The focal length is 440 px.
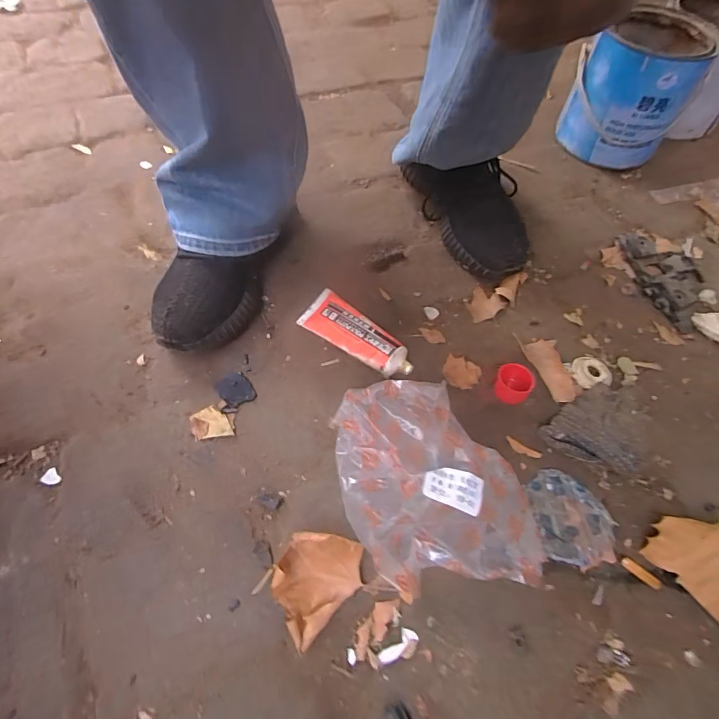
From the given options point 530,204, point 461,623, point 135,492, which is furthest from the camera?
point 530,204

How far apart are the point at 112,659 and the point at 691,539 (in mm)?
470

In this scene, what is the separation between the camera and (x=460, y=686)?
0.324m

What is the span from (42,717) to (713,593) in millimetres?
513

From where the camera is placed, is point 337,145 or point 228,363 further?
point 337,145

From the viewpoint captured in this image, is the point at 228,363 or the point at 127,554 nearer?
the point at 127,554

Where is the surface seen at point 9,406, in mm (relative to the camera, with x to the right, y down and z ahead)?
(-350, 47, 436)

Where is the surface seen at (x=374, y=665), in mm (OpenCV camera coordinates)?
(12, 235, 334)

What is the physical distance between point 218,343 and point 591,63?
63.0 centimetres

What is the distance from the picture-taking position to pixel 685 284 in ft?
1.714

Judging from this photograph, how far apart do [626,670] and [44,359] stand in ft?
2.016

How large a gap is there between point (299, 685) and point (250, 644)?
47mm

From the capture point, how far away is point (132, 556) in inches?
14.34

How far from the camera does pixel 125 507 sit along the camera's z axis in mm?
386

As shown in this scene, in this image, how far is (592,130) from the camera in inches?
25.02

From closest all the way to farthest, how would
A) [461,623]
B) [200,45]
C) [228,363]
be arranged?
[200,45] → [461,623] → [228,363]

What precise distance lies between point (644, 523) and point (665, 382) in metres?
0.173

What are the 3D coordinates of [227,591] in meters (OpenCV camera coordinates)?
(-0.107, 0.187, 0.351)

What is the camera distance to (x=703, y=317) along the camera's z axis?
0.530 meters

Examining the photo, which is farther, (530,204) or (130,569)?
(530,204)

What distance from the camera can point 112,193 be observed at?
0.615 m

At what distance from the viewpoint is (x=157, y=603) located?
13.72 inches

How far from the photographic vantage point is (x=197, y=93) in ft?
1.110
